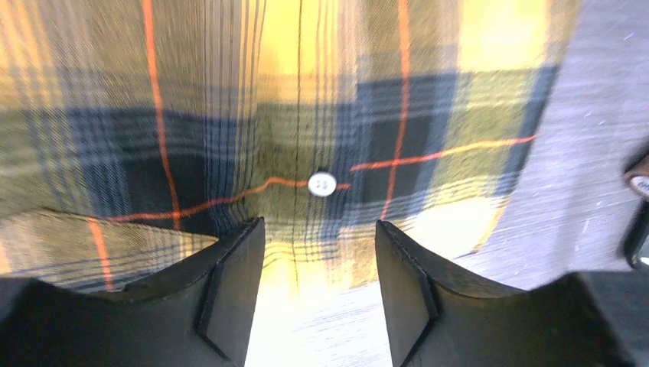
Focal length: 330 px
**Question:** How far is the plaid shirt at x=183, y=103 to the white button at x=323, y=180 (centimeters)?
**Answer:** They're about 7.9cm apart.

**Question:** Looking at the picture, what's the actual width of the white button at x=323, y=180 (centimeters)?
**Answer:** That'd be about 1.6cm.

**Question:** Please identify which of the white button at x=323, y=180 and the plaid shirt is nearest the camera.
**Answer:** The plaid shirt, I think.

